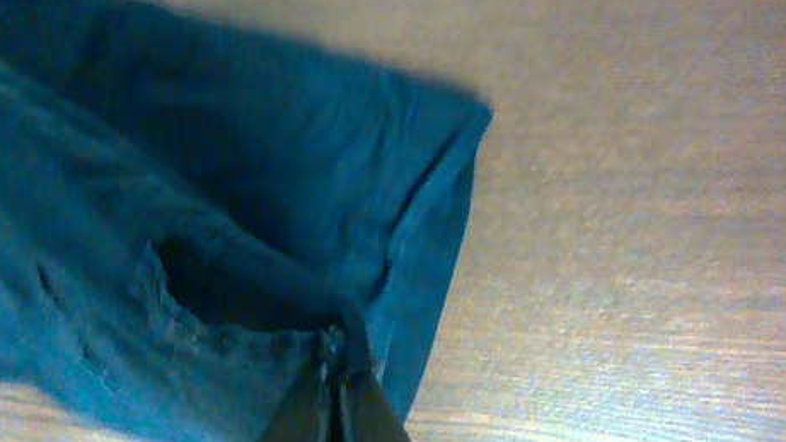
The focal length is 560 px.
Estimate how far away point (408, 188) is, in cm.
31.6
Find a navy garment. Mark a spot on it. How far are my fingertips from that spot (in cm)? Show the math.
Where the fingertips would meet: at (331, 392), depth ≈ 9.5 cm
Navy garment: at (225, 142), depth ≈ 34.3 cm
Ahead = object depth - fingertip depth = 34.3 - 9.5 = 24.8 cm
Right of the fingertips ≈ -6.6 cm
Down from the fingertips ≈ -6.4 cm
Total distance = √(ahead² + right² + down²) = √(24.8² + (-6.6)² + (-6.4)²) = 26.4 cm
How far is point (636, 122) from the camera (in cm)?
30.3
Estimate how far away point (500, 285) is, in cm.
30.2
